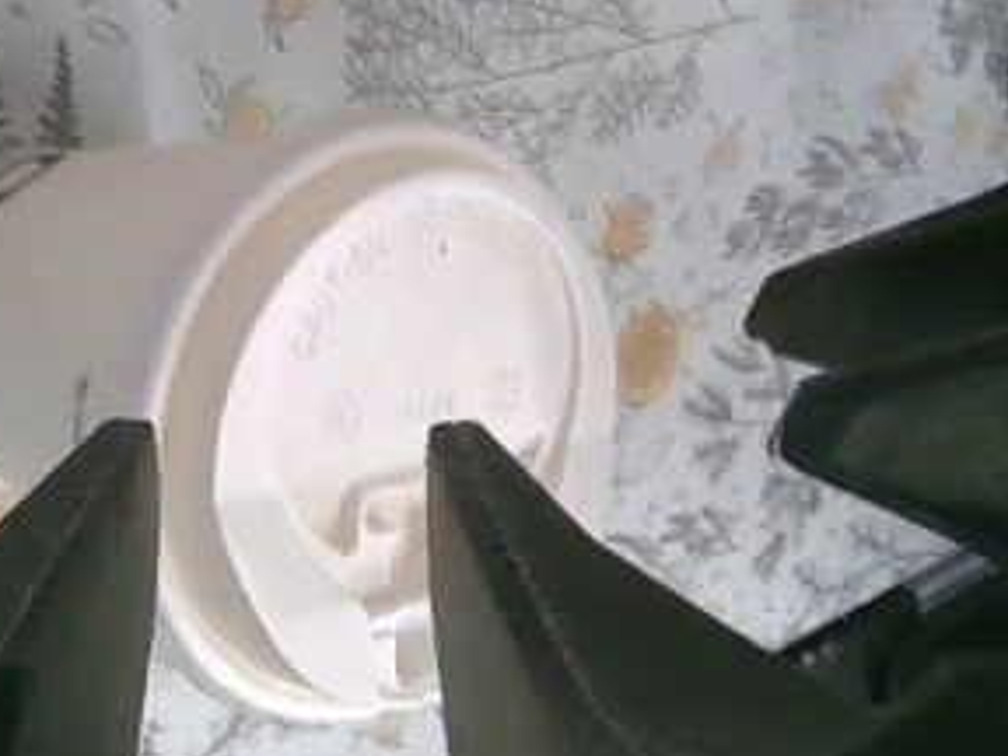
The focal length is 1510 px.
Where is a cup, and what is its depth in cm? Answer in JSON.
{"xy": [306, 292], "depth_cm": 19.6}
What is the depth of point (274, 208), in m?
0.199
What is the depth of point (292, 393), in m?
0.198
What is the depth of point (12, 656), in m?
0.086
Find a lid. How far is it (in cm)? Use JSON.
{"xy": [418, 316], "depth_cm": 21.0}
